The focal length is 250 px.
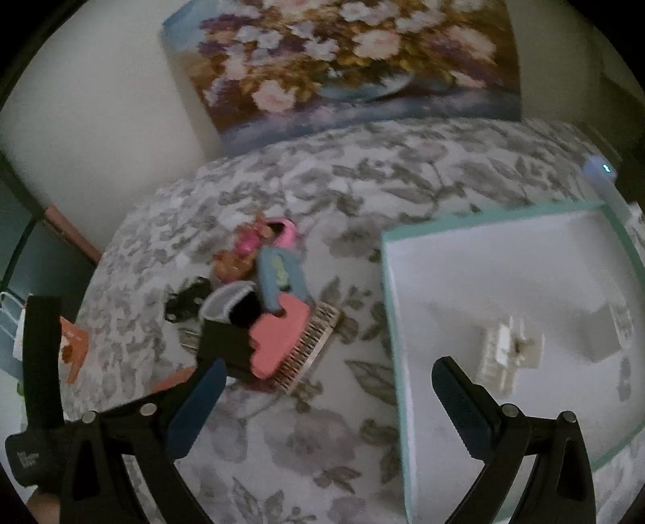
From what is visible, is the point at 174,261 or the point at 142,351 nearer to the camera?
the point at 142,351

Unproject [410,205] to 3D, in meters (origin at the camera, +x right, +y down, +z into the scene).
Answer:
(0.089, -0.083, 0.243)

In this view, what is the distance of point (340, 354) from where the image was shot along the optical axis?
0.19m

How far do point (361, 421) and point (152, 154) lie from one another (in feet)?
2.62

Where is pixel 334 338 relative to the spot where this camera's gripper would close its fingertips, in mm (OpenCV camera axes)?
(5, 8, 72)

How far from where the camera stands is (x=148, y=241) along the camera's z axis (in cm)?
42.5

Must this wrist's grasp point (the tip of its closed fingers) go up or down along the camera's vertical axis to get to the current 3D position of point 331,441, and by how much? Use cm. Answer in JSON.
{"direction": "down", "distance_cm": 8.2}

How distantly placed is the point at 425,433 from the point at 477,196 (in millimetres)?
237

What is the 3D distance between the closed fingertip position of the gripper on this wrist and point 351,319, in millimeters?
79

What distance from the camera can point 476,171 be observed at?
24.0 centimetres

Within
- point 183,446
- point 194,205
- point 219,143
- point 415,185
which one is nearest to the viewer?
point 183,446

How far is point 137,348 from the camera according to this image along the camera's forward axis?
0.28 metres

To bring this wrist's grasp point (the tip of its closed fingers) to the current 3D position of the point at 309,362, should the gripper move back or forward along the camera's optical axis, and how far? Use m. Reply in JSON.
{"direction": "forward", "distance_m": 0.054}

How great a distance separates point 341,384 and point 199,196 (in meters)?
0.44

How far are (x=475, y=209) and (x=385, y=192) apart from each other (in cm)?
10.2

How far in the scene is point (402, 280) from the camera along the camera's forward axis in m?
0.20

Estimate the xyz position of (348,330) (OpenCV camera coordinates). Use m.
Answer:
(0.018, 0.038, 0.201)

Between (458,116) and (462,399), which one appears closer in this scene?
(462,399)

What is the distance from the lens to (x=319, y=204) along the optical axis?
0.29 m

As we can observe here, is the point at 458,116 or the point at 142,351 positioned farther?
the point at 458,116

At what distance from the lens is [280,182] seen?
0.34 m

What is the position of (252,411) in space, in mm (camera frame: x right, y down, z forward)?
(-65, 111, 189)

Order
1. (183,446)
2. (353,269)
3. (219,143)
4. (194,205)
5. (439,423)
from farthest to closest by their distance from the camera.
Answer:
(219,143) > (194,205) > (353,269) > (439,423) > (183,446)

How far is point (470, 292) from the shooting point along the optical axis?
178mm

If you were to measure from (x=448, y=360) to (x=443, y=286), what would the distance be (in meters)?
0.11

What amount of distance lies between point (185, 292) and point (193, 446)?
0.574ft

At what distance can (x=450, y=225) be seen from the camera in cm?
19.8
